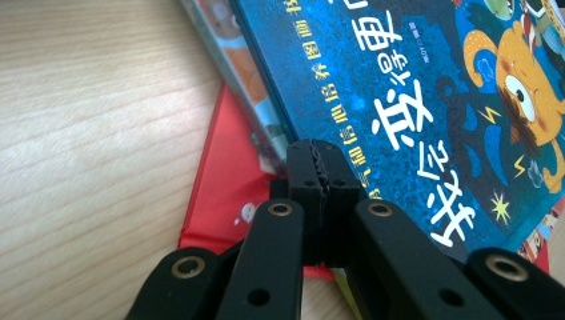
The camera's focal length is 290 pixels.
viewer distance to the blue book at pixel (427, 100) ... 14.2 cm
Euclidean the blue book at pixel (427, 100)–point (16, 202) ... 16.9 cm
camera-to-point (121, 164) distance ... 10.5 cm
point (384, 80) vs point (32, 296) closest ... point (32, 296)
